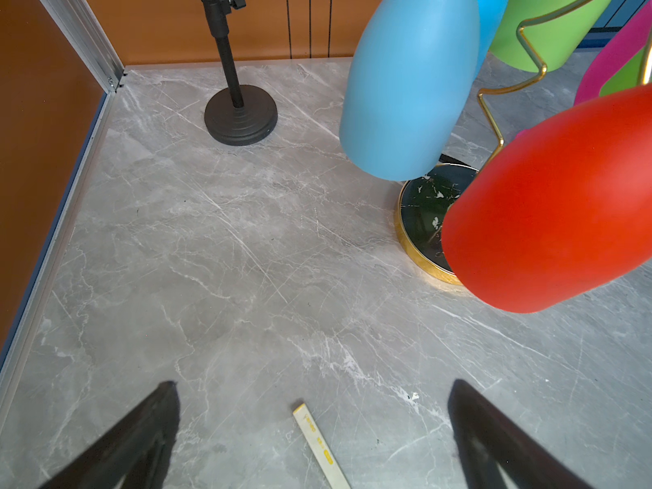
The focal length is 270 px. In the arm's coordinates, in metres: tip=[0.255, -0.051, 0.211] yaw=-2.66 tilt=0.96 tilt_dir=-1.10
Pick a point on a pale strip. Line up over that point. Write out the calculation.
Pale strip: pixel (325, 459)
Where the gripper would land: (312, 397)
Gap right in the picture ≈ 0.013 m
Gap up in the picture ≈ -0.045 m
Picture right, in the arm's axes = (cos(yaw), sin(yaw)) = (cos(-2.66), sin(-2.66)) = (-0.886, -0.463)
Picture up, in the arm's axes = (-sin(yaw), cos(yaw)) = (0.463, -0.886)
Move = gap right × picture right + gap up × picture up = 0.013 × (-0.886, -0.463) + (-0.045) × (0.463, -0.886) = (-0.032, 0.034) m
Goal = tip + move = (0.255, -0.051) + (-0.032, 0.034) = (0.223, -0.017) m
Distance to move = √((-0.032)² + 0.034²) = 0.047 m
Lined up before the move (within 0.02 m)? 0.047 ≥ 0.02, so no
